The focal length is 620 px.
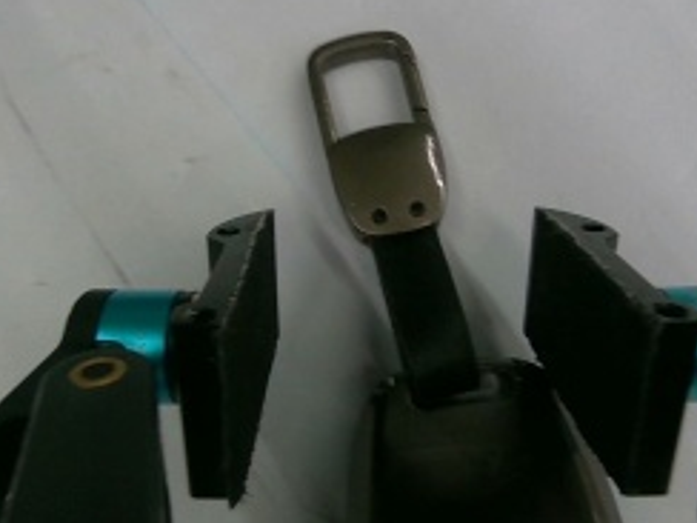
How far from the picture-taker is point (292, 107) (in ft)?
0.40

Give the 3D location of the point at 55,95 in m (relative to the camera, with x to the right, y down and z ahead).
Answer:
(-0.060, -0.034, 0.125)

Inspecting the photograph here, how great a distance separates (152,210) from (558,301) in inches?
2.99

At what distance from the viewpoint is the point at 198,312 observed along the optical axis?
6.9 centimetres

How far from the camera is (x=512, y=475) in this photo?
0.09 meters

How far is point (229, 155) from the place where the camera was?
0.395 feet

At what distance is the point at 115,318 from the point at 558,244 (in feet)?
0.19

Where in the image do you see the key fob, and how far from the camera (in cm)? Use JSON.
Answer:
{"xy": [407, 250], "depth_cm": 10.6}

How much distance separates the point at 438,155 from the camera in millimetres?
112

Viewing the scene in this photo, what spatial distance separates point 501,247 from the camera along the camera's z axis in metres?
0.11

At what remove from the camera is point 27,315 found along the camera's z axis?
0.379 feet

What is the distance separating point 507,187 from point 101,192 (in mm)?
78

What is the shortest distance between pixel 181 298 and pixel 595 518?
64 mm

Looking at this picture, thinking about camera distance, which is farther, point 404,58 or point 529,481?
point 404,58

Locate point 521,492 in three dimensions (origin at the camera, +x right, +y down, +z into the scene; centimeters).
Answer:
(2.4, 3.2, 8.7)

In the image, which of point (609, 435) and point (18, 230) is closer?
point (609, 435)

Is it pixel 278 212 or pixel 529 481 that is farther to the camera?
pixel 278 212

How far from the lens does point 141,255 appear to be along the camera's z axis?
117 mm
